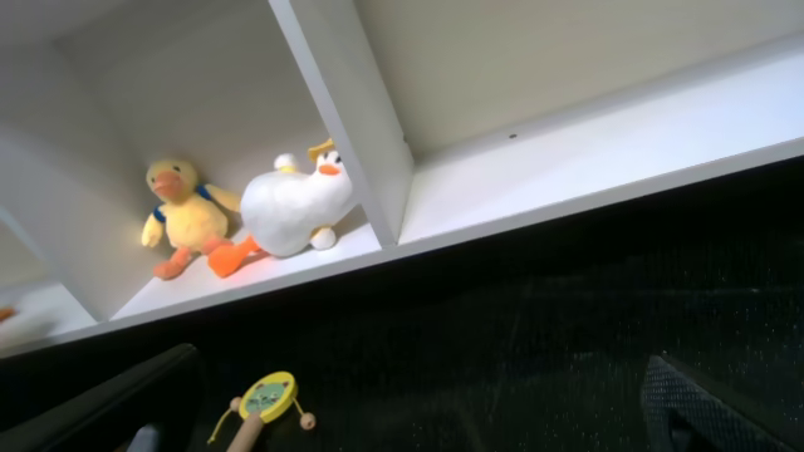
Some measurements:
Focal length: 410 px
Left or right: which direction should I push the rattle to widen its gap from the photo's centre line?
left
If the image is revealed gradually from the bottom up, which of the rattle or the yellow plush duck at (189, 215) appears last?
the yellow plush duck
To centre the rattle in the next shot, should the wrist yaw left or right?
left
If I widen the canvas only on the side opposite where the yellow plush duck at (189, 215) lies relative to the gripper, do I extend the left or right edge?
right
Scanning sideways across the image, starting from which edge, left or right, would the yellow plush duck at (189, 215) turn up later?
right
